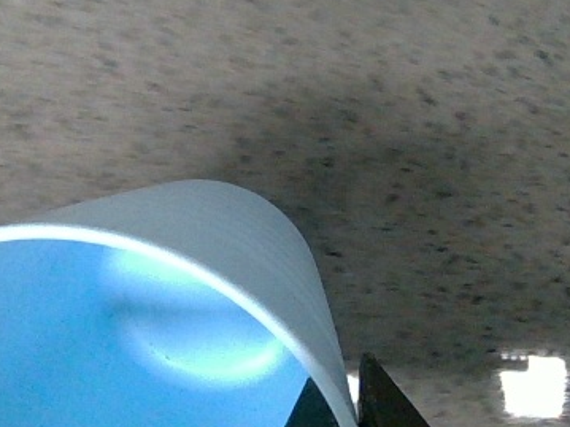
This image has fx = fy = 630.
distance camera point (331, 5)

Around 17.4 cm

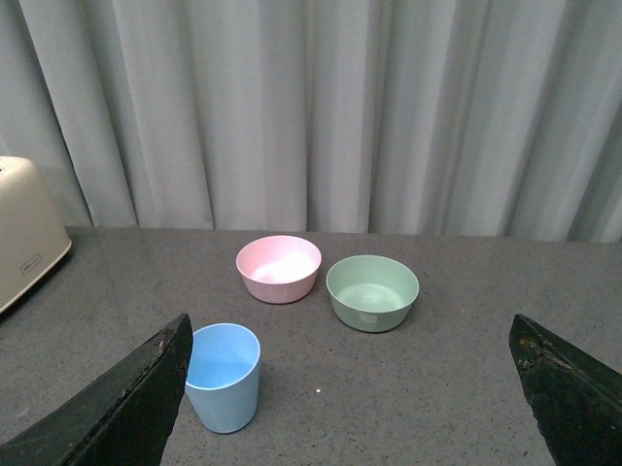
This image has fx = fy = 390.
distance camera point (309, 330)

Around 49.0 cm

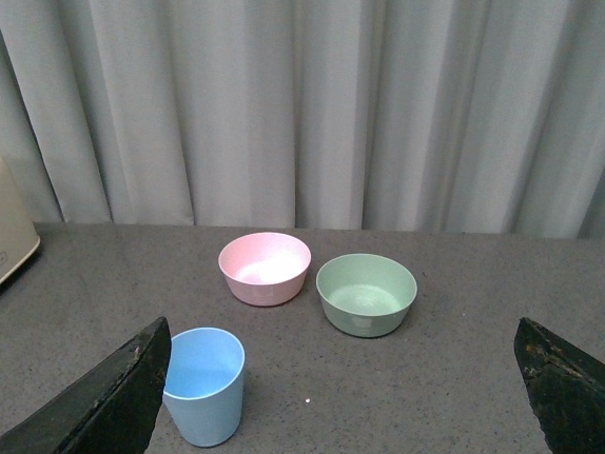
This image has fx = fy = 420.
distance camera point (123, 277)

Around 58.7 cm

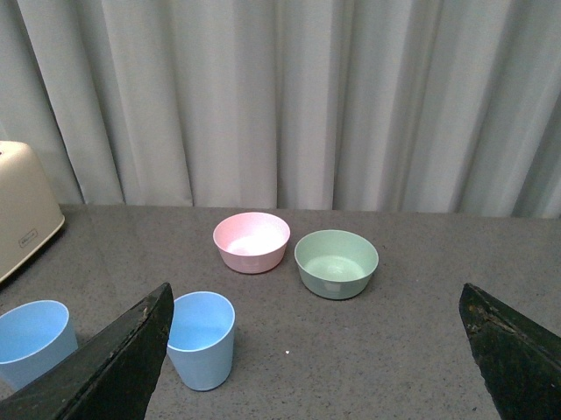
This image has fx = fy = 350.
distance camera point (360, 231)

Around 63.8 cm

